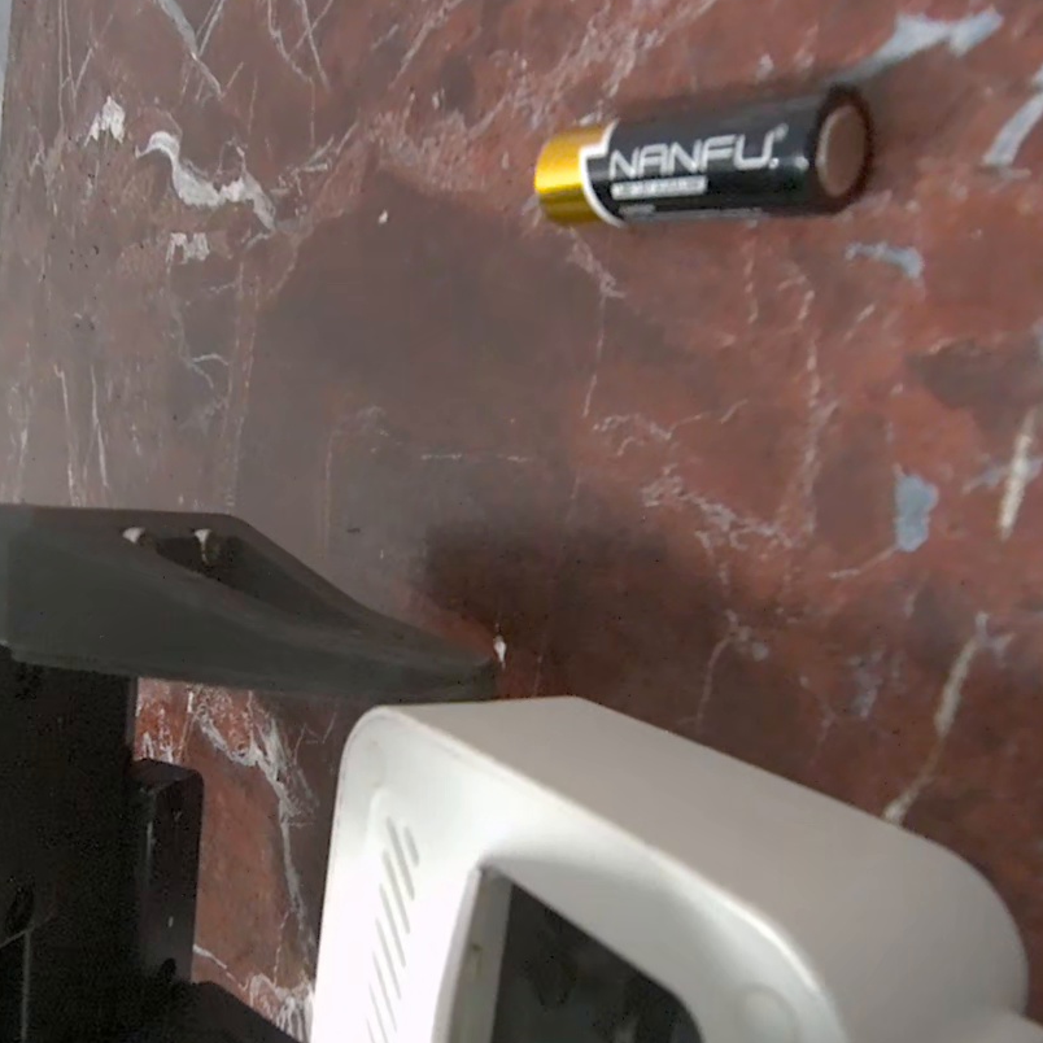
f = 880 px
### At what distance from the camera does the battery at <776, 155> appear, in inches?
approximately 4.2 inches

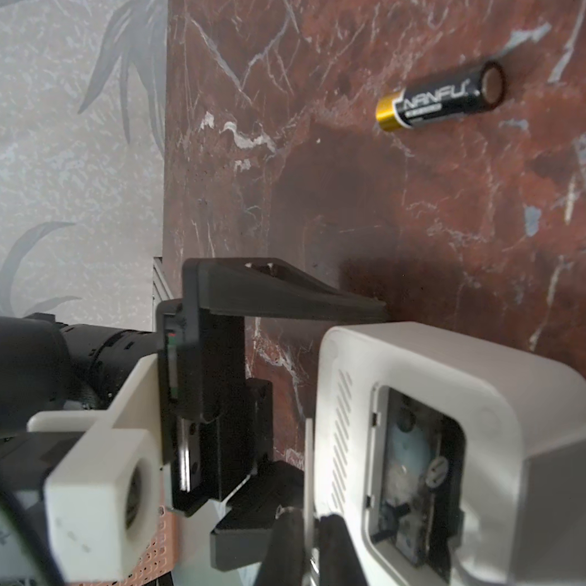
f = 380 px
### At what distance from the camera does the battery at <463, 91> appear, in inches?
approximately 4.8 inches

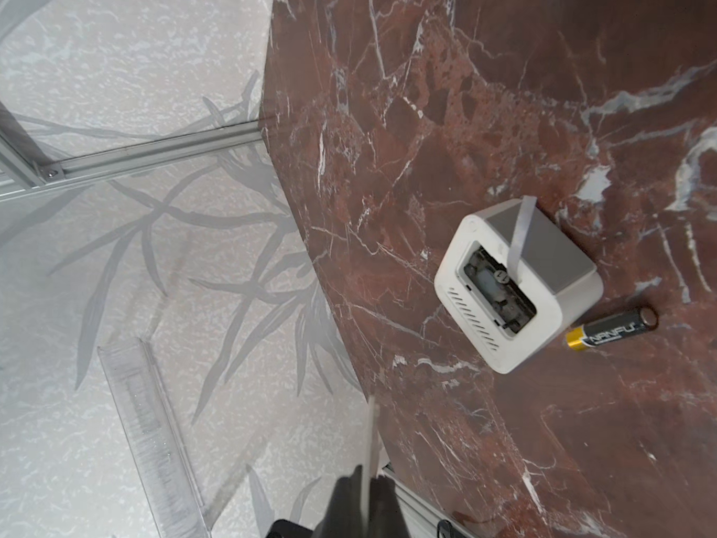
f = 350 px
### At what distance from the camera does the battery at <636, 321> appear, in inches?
approximately 7.2 inches

